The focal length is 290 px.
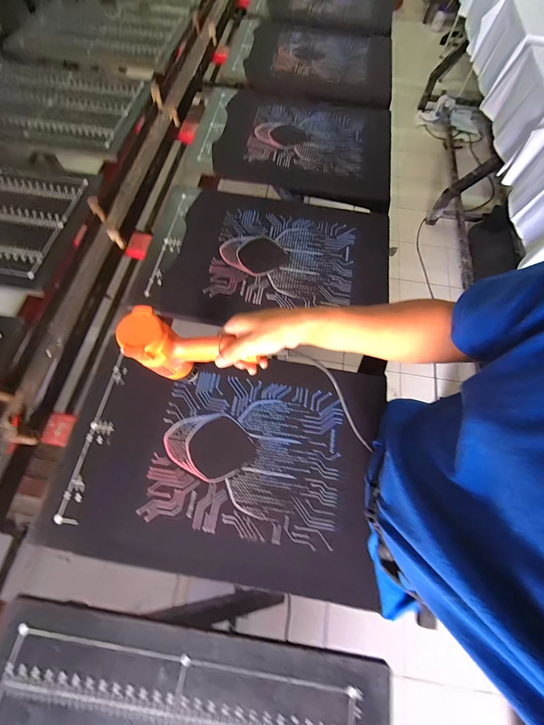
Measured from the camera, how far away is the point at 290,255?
732 millimetres

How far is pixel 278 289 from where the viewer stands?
0.686 meters

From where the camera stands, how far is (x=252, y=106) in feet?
3.114

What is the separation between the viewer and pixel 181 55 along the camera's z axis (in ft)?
3.597

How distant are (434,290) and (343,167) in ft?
4.232

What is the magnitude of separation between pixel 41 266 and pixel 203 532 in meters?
0.728

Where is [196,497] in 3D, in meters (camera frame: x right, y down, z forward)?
(-0.135, 0.244, 0.514)

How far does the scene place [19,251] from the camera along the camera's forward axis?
2.317ft

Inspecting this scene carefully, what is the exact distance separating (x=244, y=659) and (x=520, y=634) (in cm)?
41.9

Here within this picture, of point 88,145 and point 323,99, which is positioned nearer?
point 88,145

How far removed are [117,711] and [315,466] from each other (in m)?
0.449

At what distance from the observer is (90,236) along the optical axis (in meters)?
0.729

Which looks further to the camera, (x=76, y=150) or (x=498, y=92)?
(x=498, y=92)

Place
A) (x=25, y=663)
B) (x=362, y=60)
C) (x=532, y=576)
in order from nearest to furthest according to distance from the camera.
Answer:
(x=532, y=576), (x=25, y=663), (x=362, y=60)

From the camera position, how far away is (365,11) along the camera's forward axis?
4.188 ft

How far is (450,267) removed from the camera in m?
1.875

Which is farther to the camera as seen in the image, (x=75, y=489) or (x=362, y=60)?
(x=362, y=60)

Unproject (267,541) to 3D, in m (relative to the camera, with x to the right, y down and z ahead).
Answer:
(-0.008, 0.309, 0.492)

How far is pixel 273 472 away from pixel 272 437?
0.208 feet

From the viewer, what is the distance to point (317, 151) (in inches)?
34.61

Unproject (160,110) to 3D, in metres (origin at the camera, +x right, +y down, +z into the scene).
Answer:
(-0.364, -0.828, 0.938)

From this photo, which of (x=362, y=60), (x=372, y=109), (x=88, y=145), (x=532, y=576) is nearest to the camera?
(x=532, y=576)

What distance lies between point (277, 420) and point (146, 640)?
39.2cm
